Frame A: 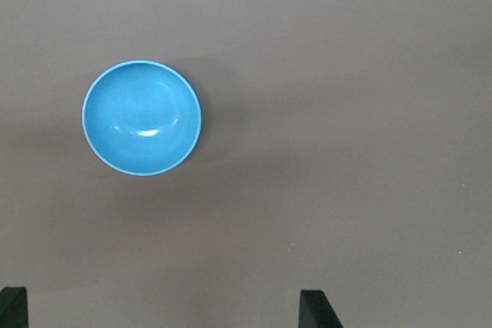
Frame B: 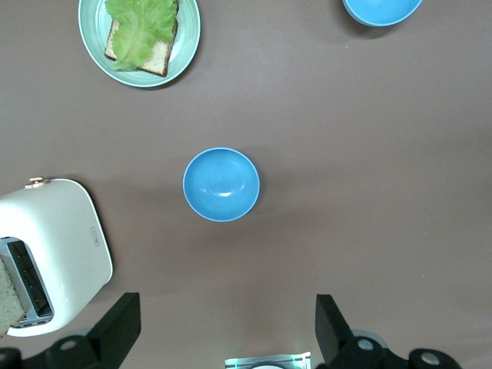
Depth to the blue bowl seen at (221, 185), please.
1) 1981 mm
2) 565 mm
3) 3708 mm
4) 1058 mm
2)
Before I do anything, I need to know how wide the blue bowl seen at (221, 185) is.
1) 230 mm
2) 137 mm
2)
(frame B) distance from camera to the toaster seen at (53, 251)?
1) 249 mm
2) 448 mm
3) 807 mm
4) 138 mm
2)
